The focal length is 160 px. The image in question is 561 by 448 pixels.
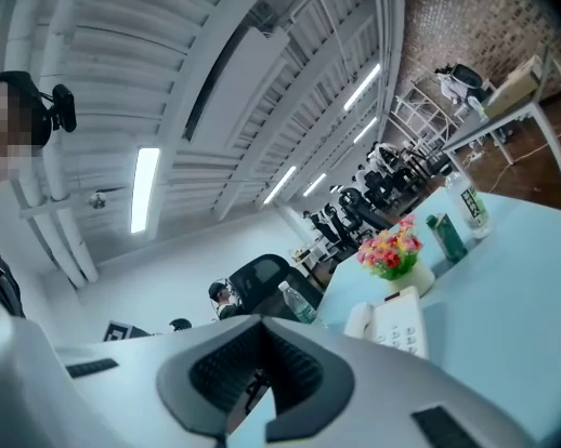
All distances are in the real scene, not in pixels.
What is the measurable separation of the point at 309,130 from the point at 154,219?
3958 millimetres

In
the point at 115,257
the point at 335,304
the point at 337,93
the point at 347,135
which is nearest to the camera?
the point at 335,304

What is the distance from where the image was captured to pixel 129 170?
156.2cm

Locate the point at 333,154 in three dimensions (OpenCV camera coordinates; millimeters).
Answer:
(1615, -2121, 4733)

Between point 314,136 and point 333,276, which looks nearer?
point 333,276

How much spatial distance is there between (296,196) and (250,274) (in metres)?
4.579

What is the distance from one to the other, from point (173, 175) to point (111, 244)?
1.662 metres

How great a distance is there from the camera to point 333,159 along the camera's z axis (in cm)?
477.3

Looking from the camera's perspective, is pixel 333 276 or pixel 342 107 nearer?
pixel 333 276

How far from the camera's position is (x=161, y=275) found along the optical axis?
89.08 inches

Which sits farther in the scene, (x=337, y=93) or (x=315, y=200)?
(x=315, y=200)

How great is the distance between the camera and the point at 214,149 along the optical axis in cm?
200.4

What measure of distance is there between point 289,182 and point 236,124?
10.265 ft

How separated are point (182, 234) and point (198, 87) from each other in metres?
2.618

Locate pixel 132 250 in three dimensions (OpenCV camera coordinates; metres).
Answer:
(-2.525, 0.439, 2.142)

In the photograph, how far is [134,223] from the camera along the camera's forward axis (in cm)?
147.7

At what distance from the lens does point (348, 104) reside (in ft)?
9.614

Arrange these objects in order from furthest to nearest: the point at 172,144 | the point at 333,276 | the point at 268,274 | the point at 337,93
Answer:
1. the point at 337,93
2. the point at 172,144
3. the point at 333,276
4. the point at 268,274

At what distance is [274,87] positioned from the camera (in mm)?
2131

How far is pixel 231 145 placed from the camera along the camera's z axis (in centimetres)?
214.1

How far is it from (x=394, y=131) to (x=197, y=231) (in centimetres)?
617.7

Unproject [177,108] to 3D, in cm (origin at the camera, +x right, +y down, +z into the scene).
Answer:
(-98.7, -115.9, 124.2)

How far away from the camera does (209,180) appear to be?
2.787 meters
